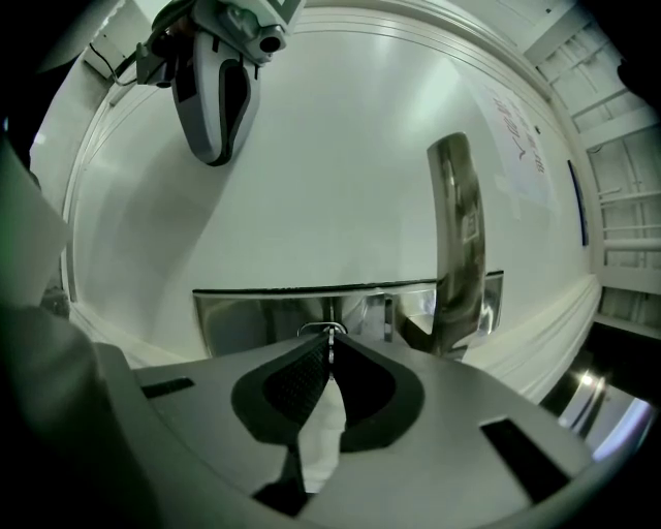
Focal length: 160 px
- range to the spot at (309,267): 0.129 meters
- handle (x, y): (459,239)
